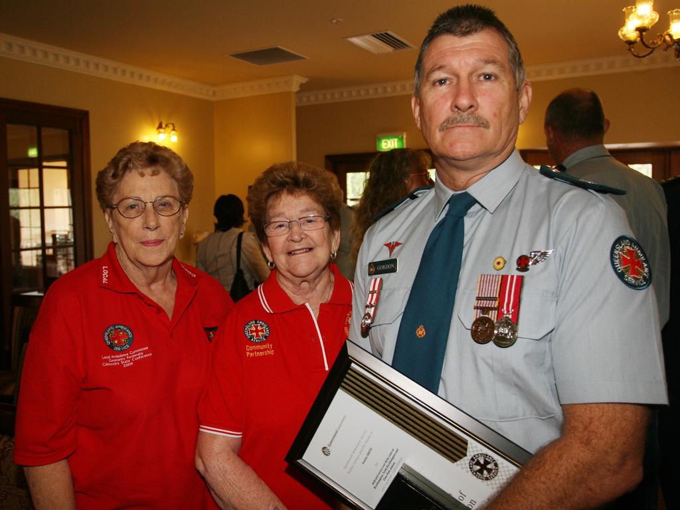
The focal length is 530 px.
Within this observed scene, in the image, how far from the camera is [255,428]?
1.55m

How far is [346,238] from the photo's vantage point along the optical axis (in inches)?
150

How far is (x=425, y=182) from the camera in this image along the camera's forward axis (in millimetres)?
2820

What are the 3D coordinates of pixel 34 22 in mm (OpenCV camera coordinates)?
(-3094, -2355, 5348)

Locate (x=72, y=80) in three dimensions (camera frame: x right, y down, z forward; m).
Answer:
(-3.33, -2.17, 6.57)

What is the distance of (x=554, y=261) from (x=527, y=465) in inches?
15.2

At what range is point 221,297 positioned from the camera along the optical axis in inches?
75.7

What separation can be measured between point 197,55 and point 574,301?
6668mm

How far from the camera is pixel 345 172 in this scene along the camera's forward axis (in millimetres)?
8914

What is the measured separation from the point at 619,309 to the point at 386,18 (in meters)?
5.09

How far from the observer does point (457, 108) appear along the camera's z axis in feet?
3.96

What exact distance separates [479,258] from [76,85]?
687cm

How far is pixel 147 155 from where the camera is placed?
1.71m

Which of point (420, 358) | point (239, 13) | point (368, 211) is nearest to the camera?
point (420, 358)

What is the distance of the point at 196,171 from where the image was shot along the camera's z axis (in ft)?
27.7

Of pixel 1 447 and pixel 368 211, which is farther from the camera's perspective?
pixel 368 211

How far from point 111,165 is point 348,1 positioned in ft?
12.6

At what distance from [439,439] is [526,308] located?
31 centimetres

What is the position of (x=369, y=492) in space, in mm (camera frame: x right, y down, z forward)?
(60, 485, 1079)

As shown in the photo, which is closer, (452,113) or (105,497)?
(452,113)

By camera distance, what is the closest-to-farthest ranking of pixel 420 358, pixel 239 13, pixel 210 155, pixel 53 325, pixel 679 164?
1. pixel 420 358
2. pixel 53 325
3. pixel 239 13
4. pixel 679 164
5. pixel 210 155

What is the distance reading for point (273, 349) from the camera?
1.60 m

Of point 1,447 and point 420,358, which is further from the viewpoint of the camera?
point 1,447
